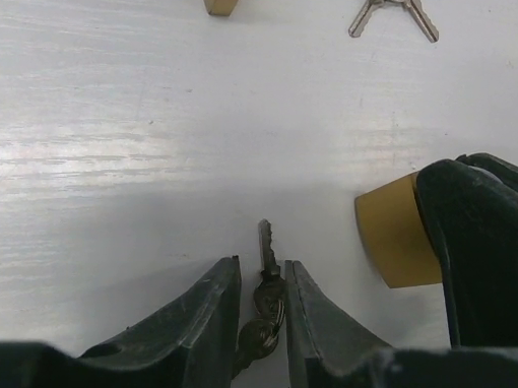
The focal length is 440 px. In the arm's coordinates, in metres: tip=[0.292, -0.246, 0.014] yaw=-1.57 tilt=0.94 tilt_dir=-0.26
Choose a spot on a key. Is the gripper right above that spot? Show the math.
Key: at (257, 336)
Spot straight below the gripper: (258, 264)
Gap right in the image ≈ 0.000 m
Gap up in the image ≈ -0.026 m
Image right, in the arm's axes = (cos(yaw), sin(yaw)) = (cos(-1.57), sin(-1.57)) = (0.001, -1.000)
Image up, in the arm's axes = (-sin(yaw), cos(yaw)) = (1.000, 0.001)
Move = gap right × image right + gap up × image up = 0.000 × (0.001, -1.000) + (-0.026) × (1.000, 0.001) = (-0.026, 0.000) m
Goal = tip + move = (0.292, -0.246) + (-0.026, 0.000) = (0.266, -0.246) m
Distance to move = √((-0.026)² + 0.000²) = 0.026 m
Lined up (within 0.02 m)? 0.026 ≥ 0.02, so no
